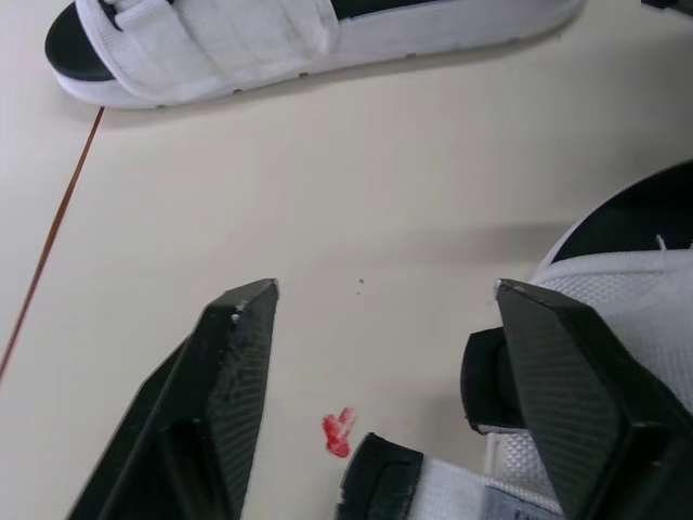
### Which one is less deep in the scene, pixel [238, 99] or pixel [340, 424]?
Pixel [340, 424].

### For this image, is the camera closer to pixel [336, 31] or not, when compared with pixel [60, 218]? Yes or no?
Yes.

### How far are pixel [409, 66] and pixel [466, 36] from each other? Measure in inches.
1.2 inches.

